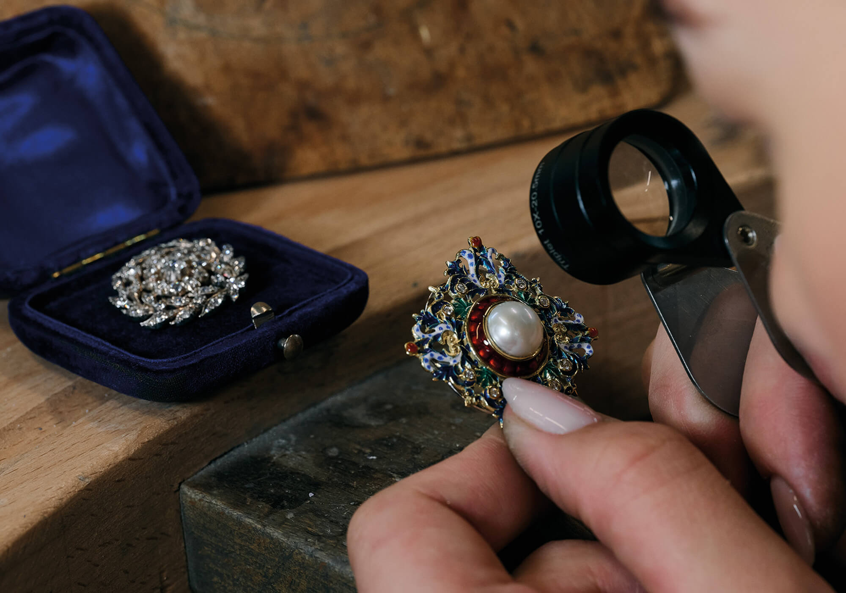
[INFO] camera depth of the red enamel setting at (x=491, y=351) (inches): 6.7
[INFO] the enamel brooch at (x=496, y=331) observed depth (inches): 6.7
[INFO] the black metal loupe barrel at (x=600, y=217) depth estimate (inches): 6.1
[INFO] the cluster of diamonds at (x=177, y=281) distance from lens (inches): 8.8
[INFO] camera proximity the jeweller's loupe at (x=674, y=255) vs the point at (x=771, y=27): point at (x=771, y=27)
